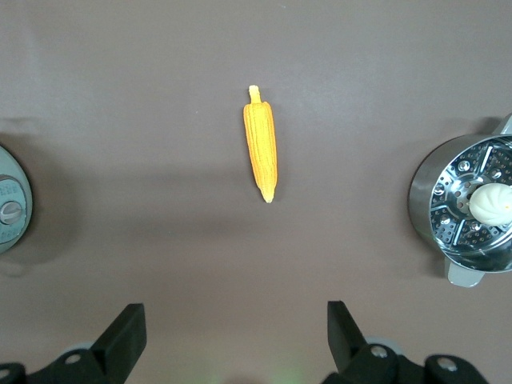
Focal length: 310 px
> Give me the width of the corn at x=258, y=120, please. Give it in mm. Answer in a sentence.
The breadth of the corn at x=258, y=120 is about 45 mm.
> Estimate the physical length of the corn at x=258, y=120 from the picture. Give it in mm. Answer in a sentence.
Measured end to end, the corn at x=258, y=120 is approximately 208 mm.
